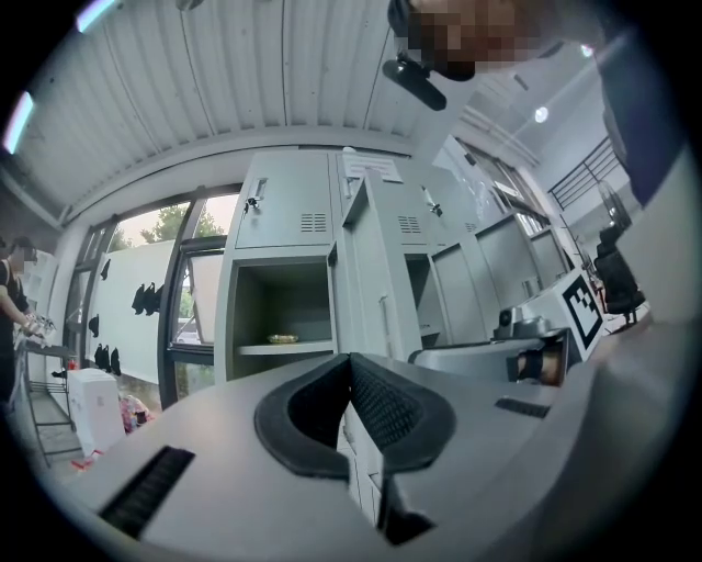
3D dist the point at (218, 170) to the point at (271, 173): 52.5 in
camera depth of the point at (271, 173): 19.0 in
distance between the point at (303, 188) and the point at (438, 260): 18.2 in
further back: the point at (331, 217) or the point at (480, 155): the point at (480, 155)
depth to the point at (218, 170): 45.5 in
the point at (438, 260) distance from viewpoint: 17.3 in
